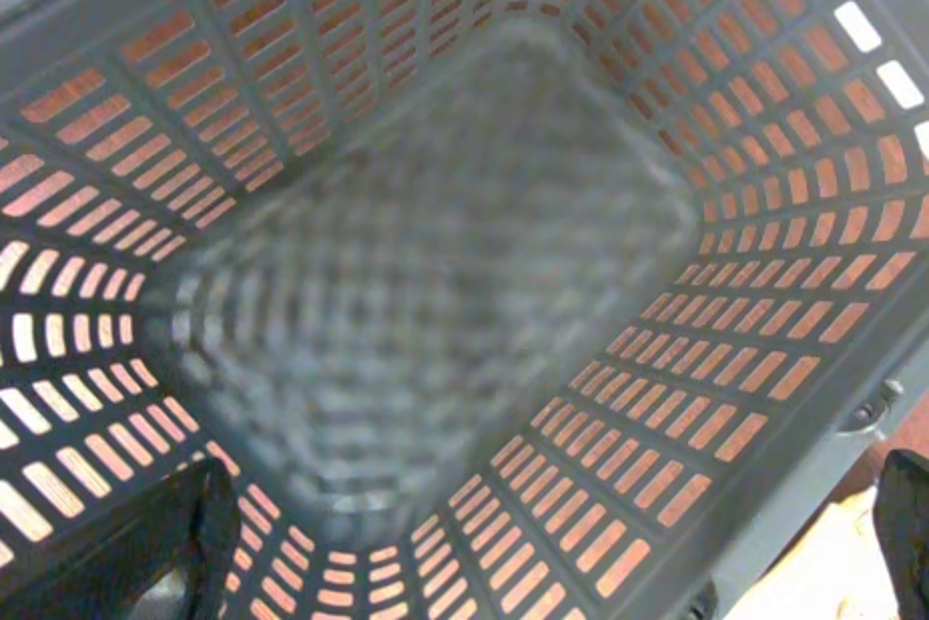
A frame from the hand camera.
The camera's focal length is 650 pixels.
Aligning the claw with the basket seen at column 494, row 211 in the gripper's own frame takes 0.049 metres to the left and 0.103 metres down.
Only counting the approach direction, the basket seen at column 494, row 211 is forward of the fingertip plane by 0.365 metres.
